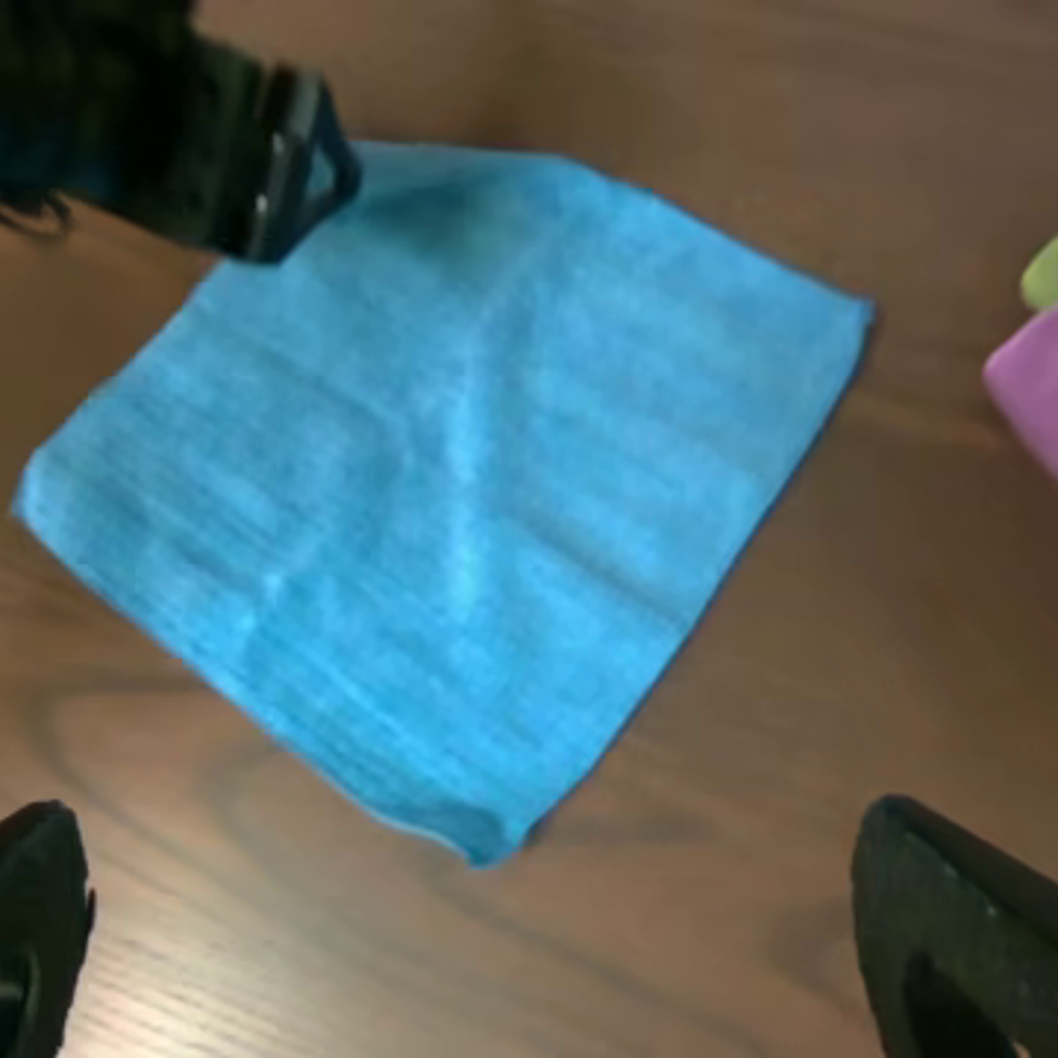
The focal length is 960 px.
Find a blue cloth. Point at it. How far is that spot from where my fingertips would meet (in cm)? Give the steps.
Where the fingertips would meet: pixel (453, 874), depth ≈ 9.5 cm
Blue cloth: pixel (409, 489), depth ≈ 42.7 cm
Forward = object depth - fingertip depth = 42.7 - 9.5 = 33.2 cm
Right of the fingertips ≈ -2.0 cm
Down from the fingertips ≈ -5.1 cm
Total distance = √(forward² + right² + down²) = √(33.2² + (-2.0)² + (-5.1)²) = 33.6 cm
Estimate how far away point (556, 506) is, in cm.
41.3
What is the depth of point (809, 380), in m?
0.41
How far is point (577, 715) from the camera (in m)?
0.38
